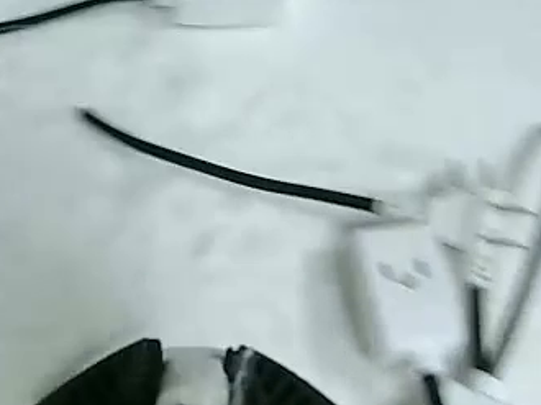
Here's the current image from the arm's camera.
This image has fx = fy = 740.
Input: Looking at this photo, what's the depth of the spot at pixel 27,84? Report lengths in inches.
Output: 12.4 inches
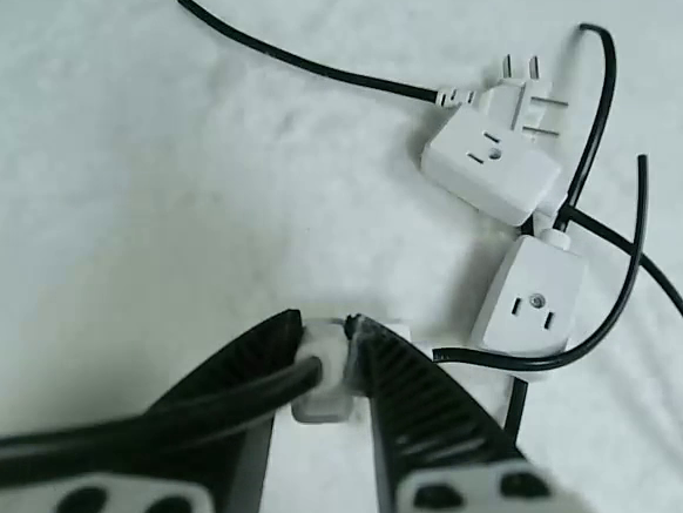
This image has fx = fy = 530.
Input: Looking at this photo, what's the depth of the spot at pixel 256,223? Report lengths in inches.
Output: 8.4 inches
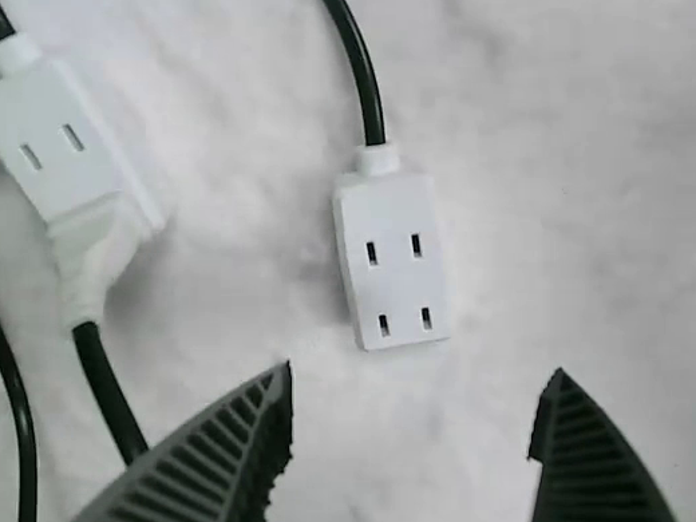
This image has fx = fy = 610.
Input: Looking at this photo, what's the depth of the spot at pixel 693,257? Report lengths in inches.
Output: 7.1 inches
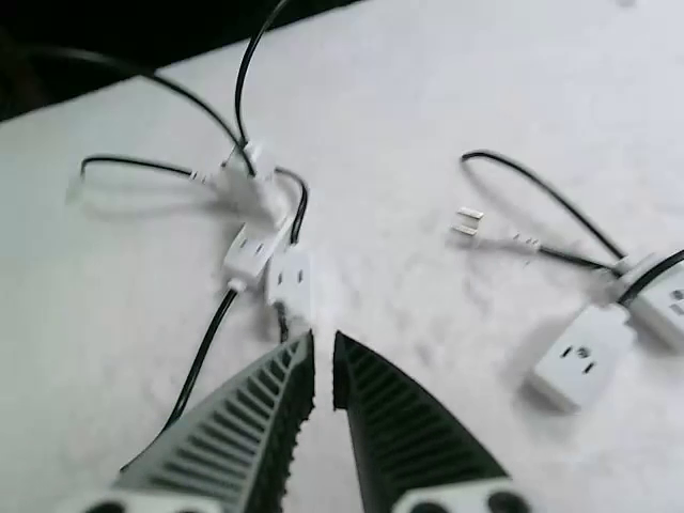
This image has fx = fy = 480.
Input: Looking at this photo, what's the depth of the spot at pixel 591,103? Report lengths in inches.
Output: 12.3 inches
